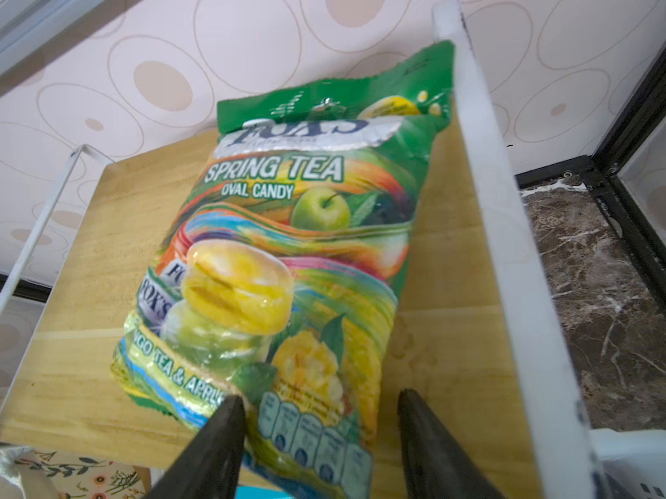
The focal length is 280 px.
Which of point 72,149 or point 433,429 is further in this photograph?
point 72,149

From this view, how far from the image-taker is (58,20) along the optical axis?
0.691ft

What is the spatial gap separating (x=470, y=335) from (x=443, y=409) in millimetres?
26

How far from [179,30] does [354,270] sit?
30.3 centimetres

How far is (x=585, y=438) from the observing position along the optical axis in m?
0.066

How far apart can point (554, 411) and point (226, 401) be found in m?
0.088

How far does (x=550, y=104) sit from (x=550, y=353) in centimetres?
42.7

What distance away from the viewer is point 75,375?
0.520ft

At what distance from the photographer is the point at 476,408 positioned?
0.310ft

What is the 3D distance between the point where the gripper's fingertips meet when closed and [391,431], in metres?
0.028

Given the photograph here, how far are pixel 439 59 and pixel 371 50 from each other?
0.223m

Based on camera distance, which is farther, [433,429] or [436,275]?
[436,275]

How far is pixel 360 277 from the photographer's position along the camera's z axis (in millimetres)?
90

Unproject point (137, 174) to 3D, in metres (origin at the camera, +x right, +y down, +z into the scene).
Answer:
(-0.159, -0.058, 0.220)

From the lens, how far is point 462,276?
11.2 cm

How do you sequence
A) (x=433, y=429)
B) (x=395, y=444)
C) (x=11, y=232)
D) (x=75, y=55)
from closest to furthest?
(x=433, y=429) → (x=395, y=444) → (x=75, y=55) → (x=11, y=232)

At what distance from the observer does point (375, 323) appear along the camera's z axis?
87 millimetres

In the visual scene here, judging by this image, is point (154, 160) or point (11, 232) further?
point (11, 232)

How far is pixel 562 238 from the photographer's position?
16.12 inches

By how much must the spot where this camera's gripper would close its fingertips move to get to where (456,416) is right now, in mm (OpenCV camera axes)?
(46, 2, 1)

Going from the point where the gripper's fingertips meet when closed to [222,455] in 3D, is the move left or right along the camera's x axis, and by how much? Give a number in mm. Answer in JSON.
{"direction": "left", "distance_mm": 25}

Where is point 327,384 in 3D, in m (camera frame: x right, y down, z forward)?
(-0.002, 0.036, 0.081)

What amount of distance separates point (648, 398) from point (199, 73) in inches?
23.41

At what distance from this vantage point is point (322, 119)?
0.126 metres

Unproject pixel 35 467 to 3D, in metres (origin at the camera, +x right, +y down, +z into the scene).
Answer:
(-0.275, 0.188, 0.248)

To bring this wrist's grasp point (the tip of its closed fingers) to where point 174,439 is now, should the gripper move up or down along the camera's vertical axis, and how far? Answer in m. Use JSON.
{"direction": "down", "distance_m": 0.031}

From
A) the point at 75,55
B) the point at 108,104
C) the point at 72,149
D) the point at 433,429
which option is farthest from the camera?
the point at 72,149
